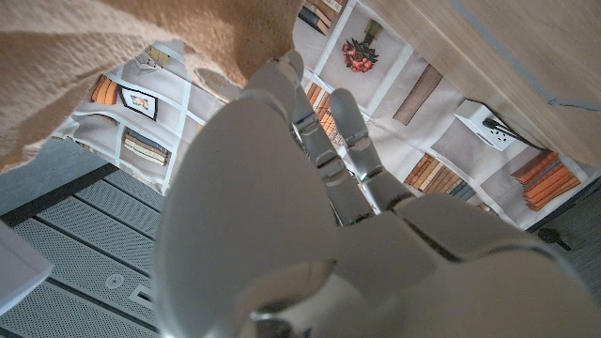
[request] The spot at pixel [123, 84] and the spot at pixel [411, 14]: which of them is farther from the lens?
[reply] The spot at pixel [123, 84]
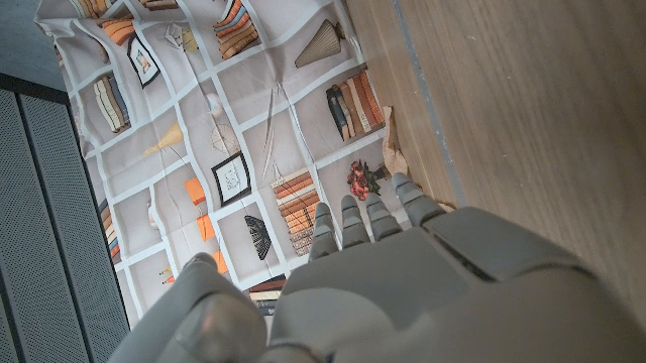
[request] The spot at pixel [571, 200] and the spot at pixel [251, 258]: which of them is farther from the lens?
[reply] The spot at pixel [251, 258]
